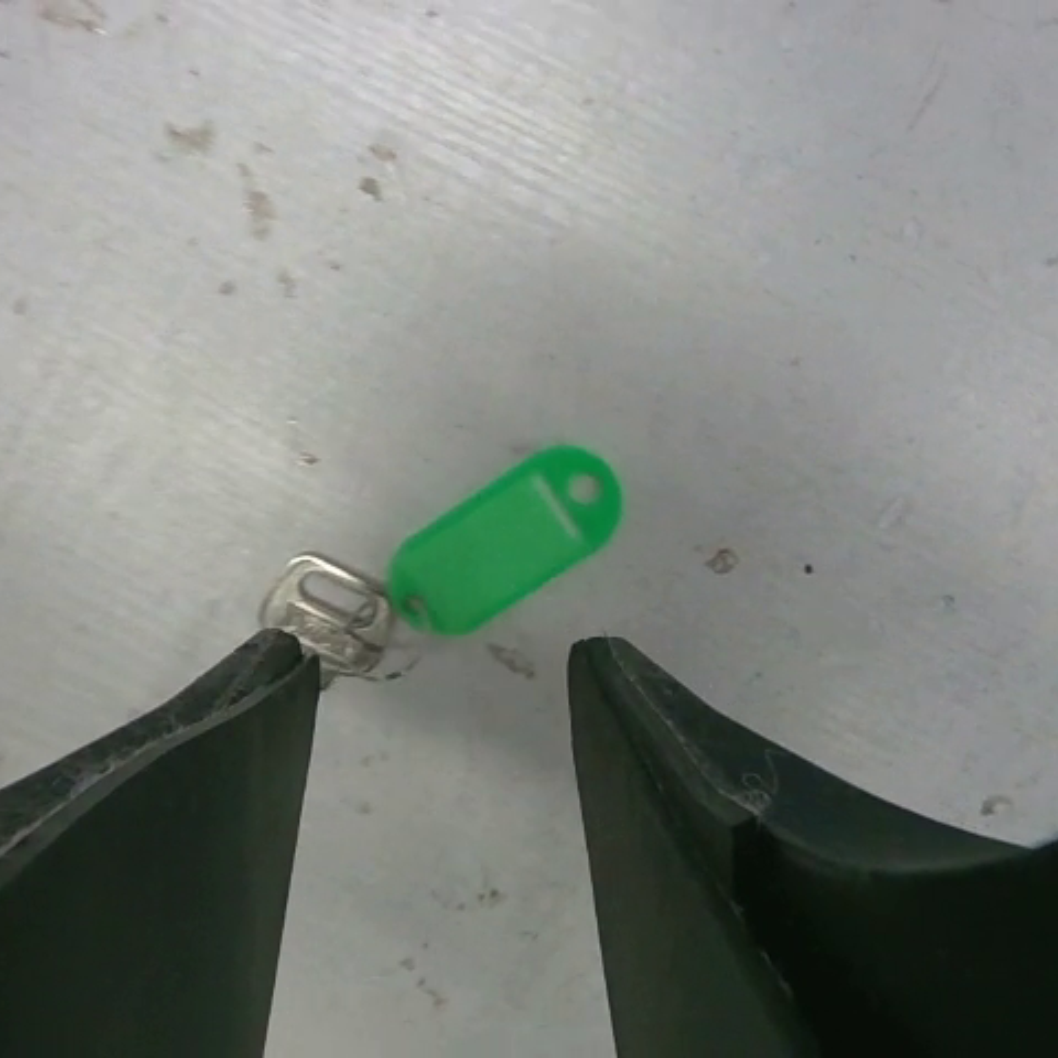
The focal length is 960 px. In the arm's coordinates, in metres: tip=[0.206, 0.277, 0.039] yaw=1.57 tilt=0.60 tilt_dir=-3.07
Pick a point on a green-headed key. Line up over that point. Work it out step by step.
Green-headed key: at (536, 519)
Spot straight below the gripper: (449, 572)
Offset right in the image ≈ 0.017 m
Offset up in the image ≈ 0.011 m
Image right, in the arm's axes = (cos(yaw), sin(yaw)) = (cos(1.57), sin(1.57)) = (0.001, 1.000)
Image up, in the arm's axes = (-sin(yaw), cos(yaw)) = (-1.000, 0.001)
Move = offset right × image right + offset up × image up = 0.017 × (0.001, 1.000) + 0.011 × (-1.000, 0.001) = (-0.011, 0.017) m
New position = tip + move = (0.206, 0.277) + (-0.011, 0.017) = (0.195, 0.294) m
Distance to move = √((-0.011)² + 0.017²) = 0.02025 m
Lined up already (within 0.02 m)? 0.02025 ≥ 0.02, so no
